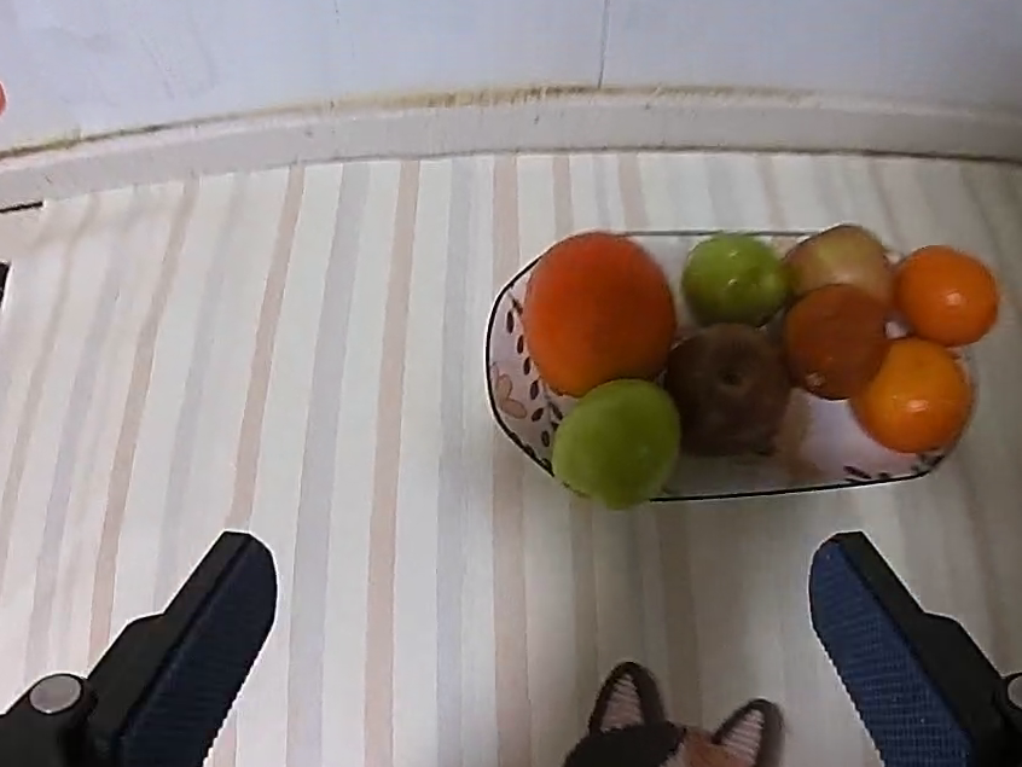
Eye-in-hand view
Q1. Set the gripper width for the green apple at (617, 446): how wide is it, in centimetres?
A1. About 5 centimetres.

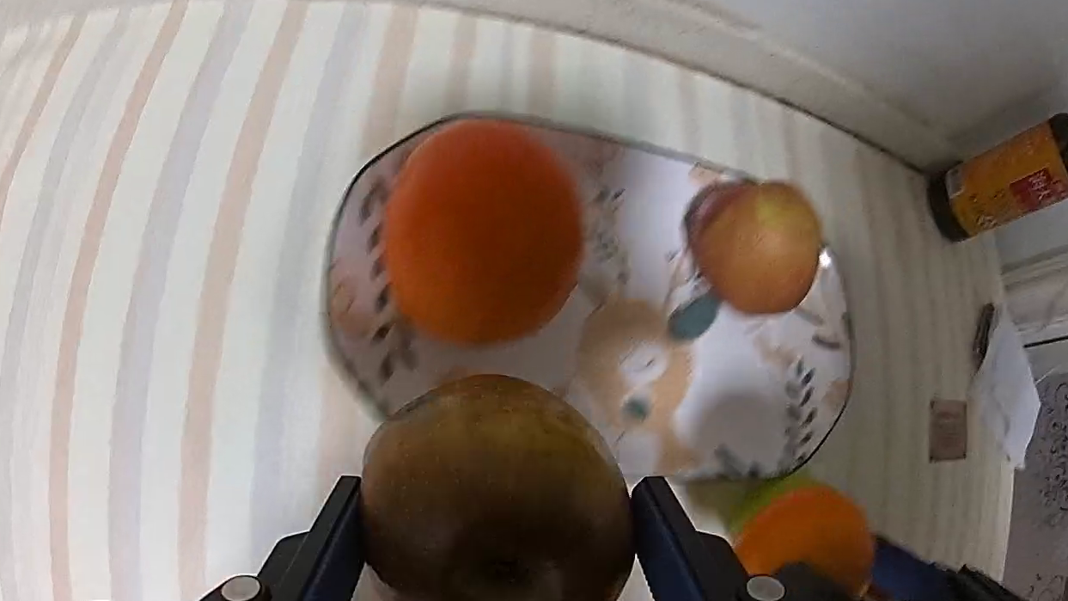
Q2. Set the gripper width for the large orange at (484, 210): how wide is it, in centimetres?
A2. About 7 centimetres.

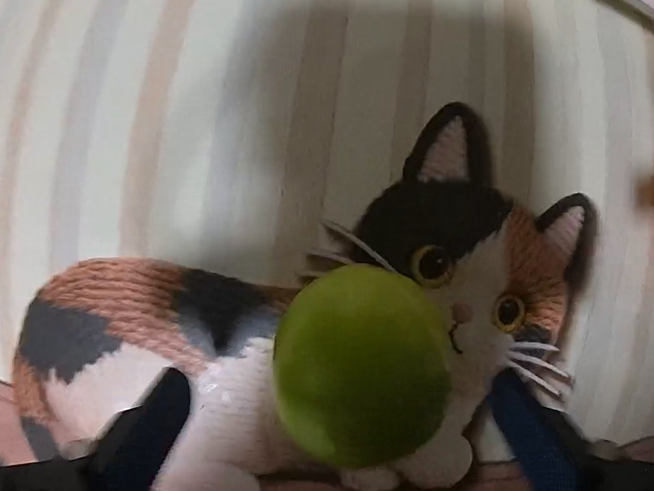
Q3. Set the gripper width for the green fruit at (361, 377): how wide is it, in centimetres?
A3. About 5 centimetres.

